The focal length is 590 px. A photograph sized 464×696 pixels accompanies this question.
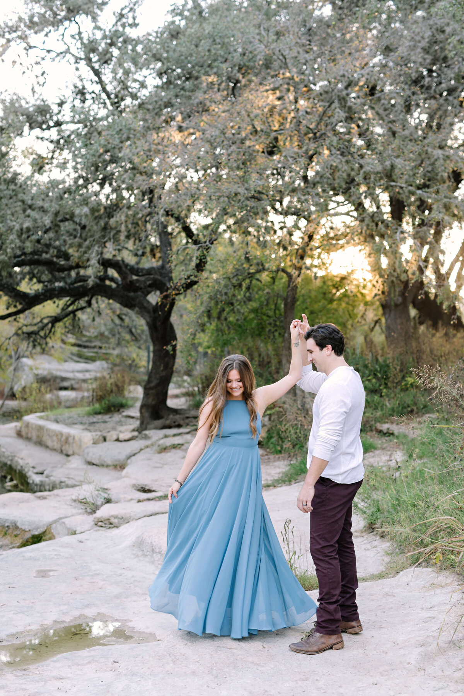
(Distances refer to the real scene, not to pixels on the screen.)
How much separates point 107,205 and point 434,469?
7.91 m

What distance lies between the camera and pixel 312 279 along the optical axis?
11.1 metres

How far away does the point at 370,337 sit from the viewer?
1263 centimetres

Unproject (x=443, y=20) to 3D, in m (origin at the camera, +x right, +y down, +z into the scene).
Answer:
(3.15, -4.87, 8.81)

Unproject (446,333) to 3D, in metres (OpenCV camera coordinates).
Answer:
(4.33, -0.30, 11.96)

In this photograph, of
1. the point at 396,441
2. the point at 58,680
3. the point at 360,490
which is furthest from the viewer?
the point at 396,441

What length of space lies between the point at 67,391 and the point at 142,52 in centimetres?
1350

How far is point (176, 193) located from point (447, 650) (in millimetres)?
7139

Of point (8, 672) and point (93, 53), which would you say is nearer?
point (8, 672)

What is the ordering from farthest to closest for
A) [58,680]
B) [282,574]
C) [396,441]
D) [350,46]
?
[350,46] → [396,441] → [282,574] → [58,680]

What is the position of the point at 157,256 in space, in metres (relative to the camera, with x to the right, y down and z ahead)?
(-1.69, -2.05, 13.36)

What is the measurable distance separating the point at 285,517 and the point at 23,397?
52.8ft

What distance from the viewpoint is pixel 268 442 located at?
377 inches

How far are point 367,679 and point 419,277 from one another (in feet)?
21.7

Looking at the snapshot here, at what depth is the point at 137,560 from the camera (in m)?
5.26

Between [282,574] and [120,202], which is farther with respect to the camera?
[120,202]

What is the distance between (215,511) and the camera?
10.8 ft

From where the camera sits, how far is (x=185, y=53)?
10.3m

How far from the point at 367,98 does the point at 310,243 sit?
2314 mm

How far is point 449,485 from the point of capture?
4.44 metres

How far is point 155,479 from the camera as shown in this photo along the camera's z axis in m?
8.51

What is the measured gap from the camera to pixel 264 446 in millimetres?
9688

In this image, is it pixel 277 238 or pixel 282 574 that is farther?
pixel 277 238
